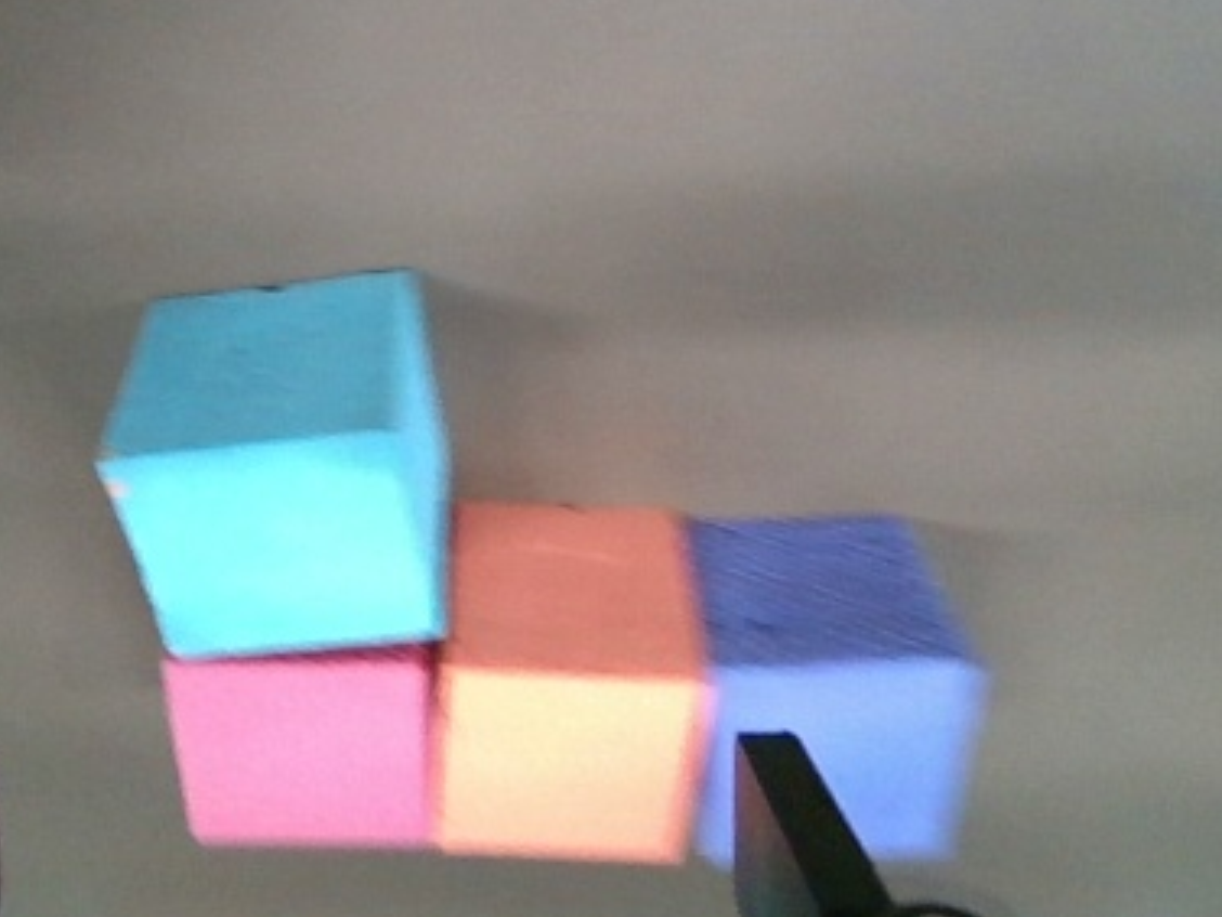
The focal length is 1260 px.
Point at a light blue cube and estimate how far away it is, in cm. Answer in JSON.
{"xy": [277, 460], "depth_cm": 24.8}
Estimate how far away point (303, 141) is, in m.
0.278
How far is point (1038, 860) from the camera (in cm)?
42.2
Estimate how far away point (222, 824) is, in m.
0.308
